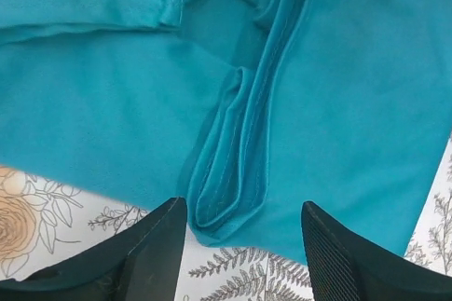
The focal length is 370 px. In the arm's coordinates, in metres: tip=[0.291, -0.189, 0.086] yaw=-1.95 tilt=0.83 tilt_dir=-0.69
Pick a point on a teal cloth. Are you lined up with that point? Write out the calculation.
Teal cloth: at (233, 160)
Where the gripper would land if lowered straight down: (208, 184)
Error right in the picture: about 0.015 m
Error up in the picture: about 0.014 m
Picture right, in the arm's axes = (cos(yaw), sin(yaw)) = (cos(-1.95), sin(-1.95)) = (-0.370, -0.929)
Picture up, in the arm's axes = (-sin(yaw), cos(yaw)) = (0.929, -0.370)
Move = error right * picture right + error up * picture up = 0.015 * (-0.370, -0.929) + 0.014 * (0.929, -0.370) = (0.007, -0.019) m
Goal = tip + move = (0.291, -0.189) + (0.007, -0.019) = (0.298, -0.208) m
Length of the move = sqrt(0.007^2 + (-0.019)^2) = 0.02025 m
Lined up (within 0.02 m)? 0.02025 >= 0.02, so no
